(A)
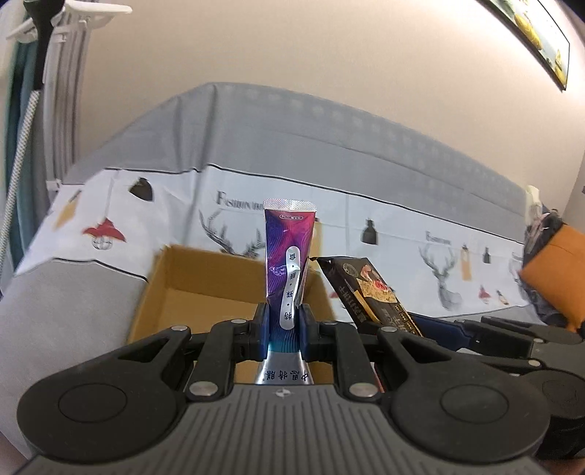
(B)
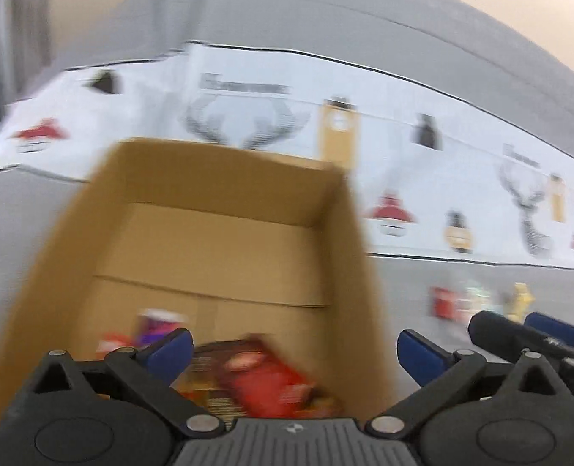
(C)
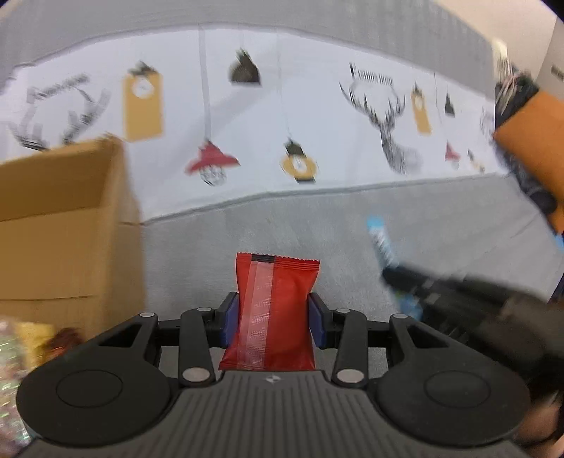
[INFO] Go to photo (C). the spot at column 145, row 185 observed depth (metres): 0.340
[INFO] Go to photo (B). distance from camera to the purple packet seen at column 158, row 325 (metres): 0.286
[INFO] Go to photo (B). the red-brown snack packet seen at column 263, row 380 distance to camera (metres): 0.248
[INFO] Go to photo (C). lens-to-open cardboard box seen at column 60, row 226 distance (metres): 0.263
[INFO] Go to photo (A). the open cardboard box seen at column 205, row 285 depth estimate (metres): 0.491
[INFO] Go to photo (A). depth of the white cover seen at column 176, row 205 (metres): 0.538
